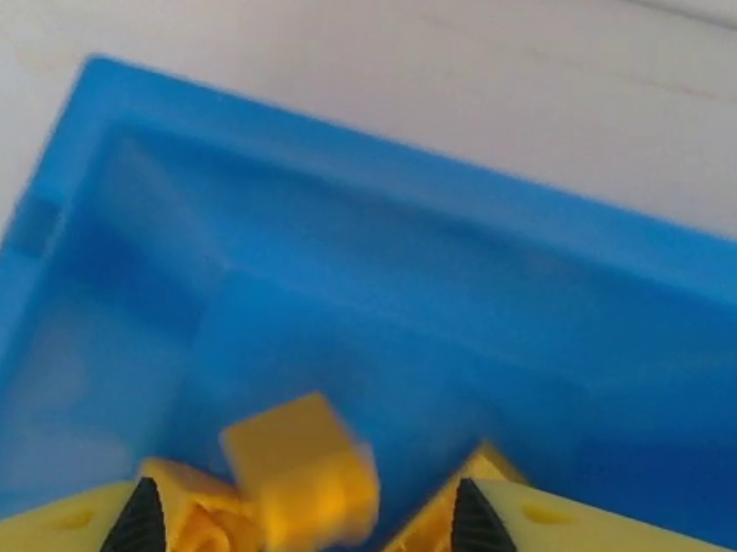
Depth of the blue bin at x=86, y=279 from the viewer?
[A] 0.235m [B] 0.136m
B
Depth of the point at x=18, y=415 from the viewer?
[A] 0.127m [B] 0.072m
A
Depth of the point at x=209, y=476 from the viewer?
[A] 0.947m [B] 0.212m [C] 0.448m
B
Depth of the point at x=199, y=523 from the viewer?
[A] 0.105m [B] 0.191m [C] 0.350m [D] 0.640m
B
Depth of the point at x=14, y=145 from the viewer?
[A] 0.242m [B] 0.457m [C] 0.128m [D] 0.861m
A
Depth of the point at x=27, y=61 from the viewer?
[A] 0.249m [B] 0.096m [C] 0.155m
A
